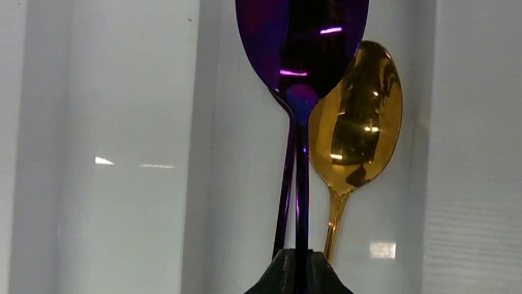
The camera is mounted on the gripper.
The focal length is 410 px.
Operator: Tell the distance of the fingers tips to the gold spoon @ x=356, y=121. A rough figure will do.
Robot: Approx. 68 mm
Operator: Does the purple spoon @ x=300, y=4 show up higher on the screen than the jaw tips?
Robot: Yes
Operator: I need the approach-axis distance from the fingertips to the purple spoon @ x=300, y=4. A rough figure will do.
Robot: Approx. 46 mm
